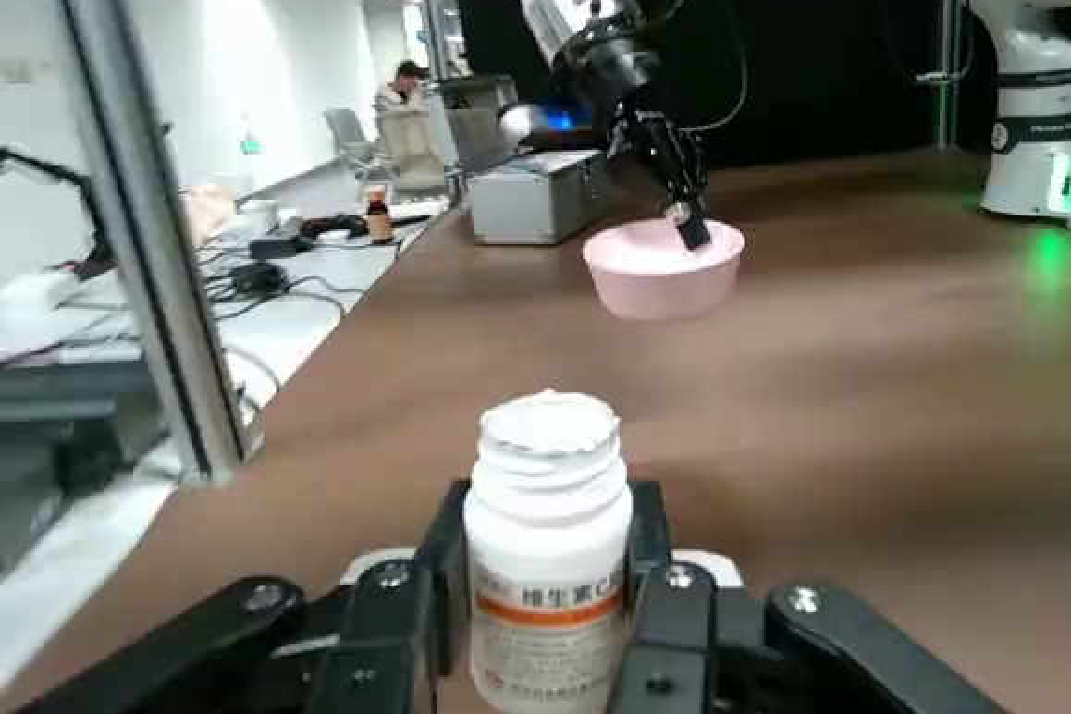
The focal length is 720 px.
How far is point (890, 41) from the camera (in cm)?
161.7
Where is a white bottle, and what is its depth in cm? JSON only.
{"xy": [548, 509], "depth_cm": 12.5}
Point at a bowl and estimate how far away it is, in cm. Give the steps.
Location: (648, 274)
Endpoints: (590, 269), (737, 269)
Span in the image = 737 − 590 = 147 px
Real span ≈ 9.0 cm
Distance = focal length × real span / span in the image = 720 × 9.0 / 147 = 44.1 cm
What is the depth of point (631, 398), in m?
0.632
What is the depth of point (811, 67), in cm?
163.5
